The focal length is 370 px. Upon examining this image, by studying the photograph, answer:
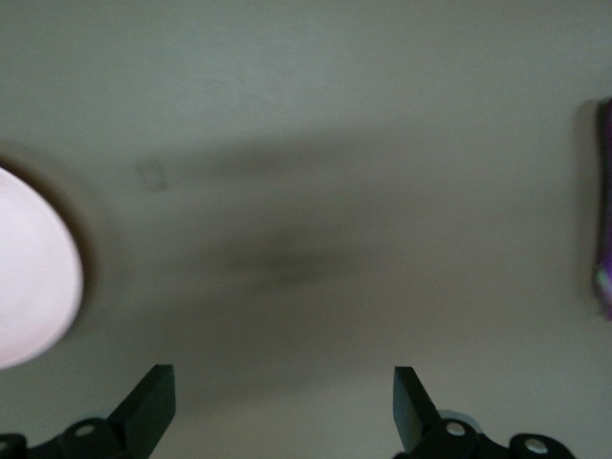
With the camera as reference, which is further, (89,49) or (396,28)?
(396,28)

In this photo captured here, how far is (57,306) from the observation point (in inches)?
13.33

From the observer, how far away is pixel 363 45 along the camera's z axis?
316mm

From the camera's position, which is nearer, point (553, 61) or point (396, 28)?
point (396, 28)

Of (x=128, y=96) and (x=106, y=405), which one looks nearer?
(x=128, y=96)

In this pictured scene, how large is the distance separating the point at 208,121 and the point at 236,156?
3.7cm

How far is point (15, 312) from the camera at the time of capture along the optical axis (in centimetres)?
34.0

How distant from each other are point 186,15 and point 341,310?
30.3 centimetres

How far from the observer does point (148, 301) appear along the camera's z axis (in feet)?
1.179

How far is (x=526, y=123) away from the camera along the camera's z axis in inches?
14.02

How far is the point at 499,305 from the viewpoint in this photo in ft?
1.364

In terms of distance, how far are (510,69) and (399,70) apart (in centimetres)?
10.6

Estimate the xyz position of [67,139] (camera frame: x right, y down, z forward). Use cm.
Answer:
(-20.2, -7.9, 30.7)

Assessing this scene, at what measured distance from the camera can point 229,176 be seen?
0.334 metres

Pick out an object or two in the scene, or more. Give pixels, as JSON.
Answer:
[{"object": "eggplant", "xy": [604, 239]}]

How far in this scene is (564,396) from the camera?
1.544ft

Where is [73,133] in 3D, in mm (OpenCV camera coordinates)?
(-197, -84, 306)

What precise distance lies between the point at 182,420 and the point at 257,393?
0.289ft
